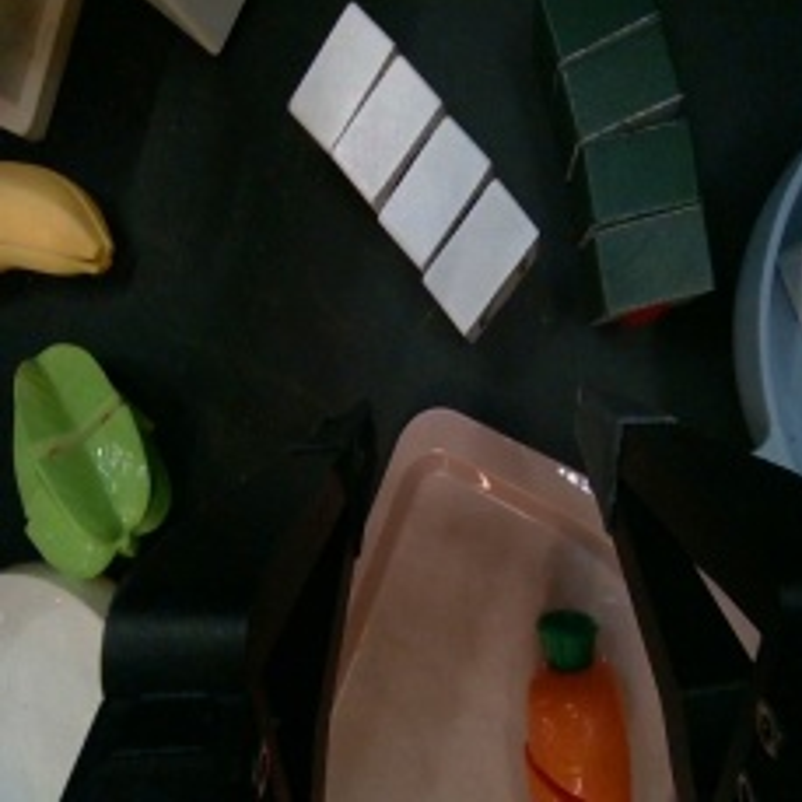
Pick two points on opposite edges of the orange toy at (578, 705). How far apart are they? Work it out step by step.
True span: about 3.0 cm
Edge pixels: (530, 705), (621, 705)
Span in the image = 621 - 530 = 91 px
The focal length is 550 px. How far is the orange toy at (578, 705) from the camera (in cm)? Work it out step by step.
Distance from the camera = focal length * true span / span in the image = 550 * 3.0 / 91 = 18.1 cm
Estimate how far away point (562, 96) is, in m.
0.188
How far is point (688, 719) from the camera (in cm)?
9.8
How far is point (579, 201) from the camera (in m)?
0.195
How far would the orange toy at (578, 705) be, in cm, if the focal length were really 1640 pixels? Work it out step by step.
Distance from the camera = focal length * true span / span in the image = 1640 * 3.0 / 91 = 54.1 cm
